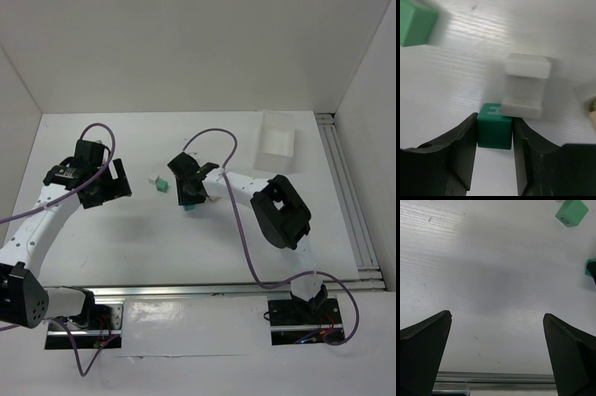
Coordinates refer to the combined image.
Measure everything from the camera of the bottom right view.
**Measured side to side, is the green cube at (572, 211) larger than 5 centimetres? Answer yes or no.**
No

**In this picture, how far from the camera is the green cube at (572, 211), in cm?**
24.9

